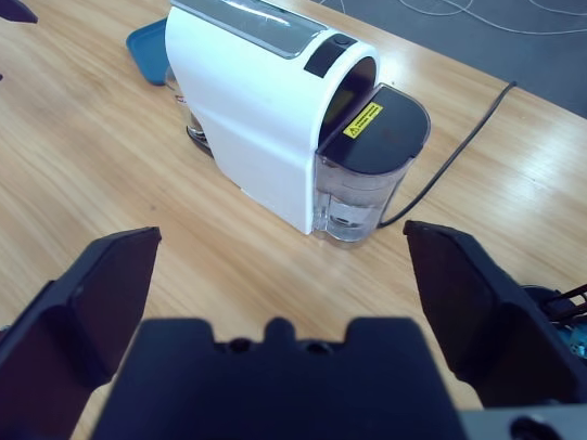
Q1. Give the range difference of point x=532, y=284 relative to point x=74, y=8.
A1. roughly -328mm

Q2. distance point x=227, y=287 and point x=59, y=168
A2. roughly 350mm

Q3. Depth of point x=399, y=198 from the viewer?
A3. roughly 455mm

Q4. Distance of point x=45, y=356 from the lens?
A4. roughly 66mm

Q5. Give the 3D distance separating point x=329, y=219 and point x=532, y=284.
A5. roughly 259mm

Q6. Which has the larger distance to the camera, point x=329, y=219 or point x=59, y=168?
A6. point x=59, y=168

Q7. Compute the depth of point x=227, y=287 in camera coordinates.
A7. roughly 402mm

